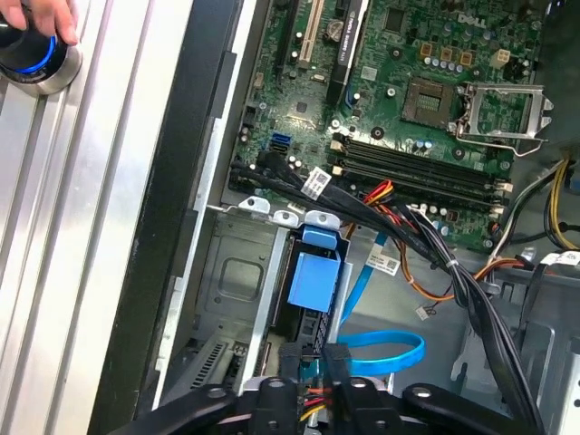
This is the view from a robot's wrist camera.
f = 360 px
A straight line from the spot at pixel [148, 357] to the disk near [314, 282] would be 84 mm long.
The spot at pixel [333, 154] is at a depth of 311 mm.
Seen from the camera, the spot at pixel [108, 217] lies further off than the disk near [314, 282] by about 162 mm.
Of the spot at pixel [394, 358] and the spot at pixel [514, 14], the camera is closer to the spot at pixel [394, 358].
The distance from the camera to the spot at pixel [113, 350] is 161 mm.
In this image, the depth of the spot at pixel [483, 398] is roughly 298 mm.
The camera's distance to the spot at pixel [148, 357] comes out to 162 mm.
